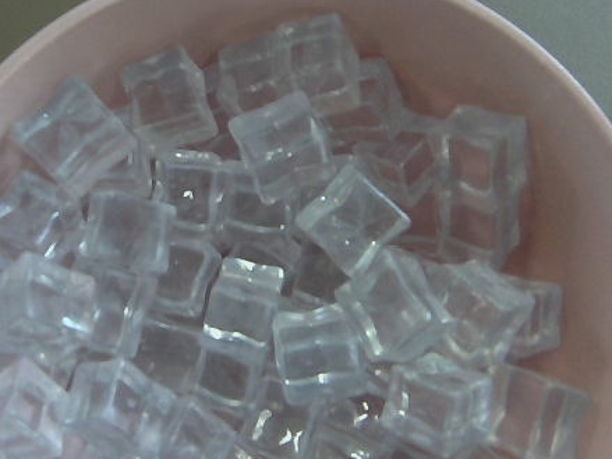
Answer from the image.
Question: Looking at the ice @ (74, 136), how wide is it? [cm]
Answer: About 2.5 centimeters across.

